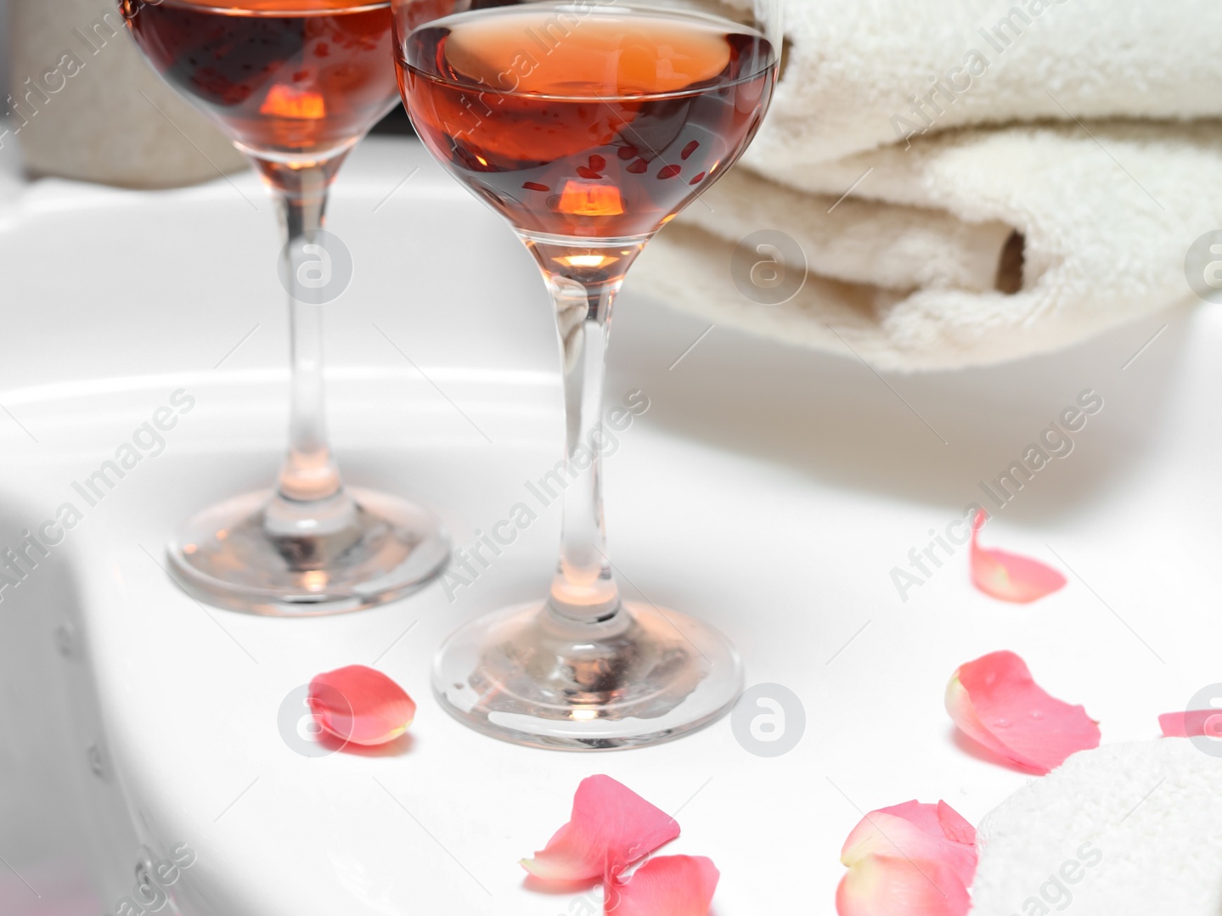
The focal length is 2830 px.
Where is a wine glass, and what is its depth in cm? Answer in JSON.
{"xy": [588, 124], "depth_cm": 56.9}
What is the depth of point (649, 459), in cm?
71.6
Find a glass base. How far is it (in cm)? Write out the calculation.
Location: (588, 680)
Edge pixels: (434, 680), (737, 680)
Span in the image = 737 − 434 = 303 px
True span ≈ 6.6 cm
Distance = focal length × true span / span in the image = 2830 × 6.6 / 303 = 61.6 cm
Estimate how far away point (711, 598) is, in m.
0.65
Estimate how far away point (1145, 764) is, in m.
0.53
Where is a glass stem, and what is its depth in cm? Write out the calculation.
Location: (308, 446)
Edge pixels: (305, 171), (308, 534)
Span in the image = √((308 − 305)² + (534 − 171)²) = 363 px
True span ≈ 8.7 cm
Distance = focal length × true span / span in the image = 2830 × 8.7 / 363 = 67.8 cm
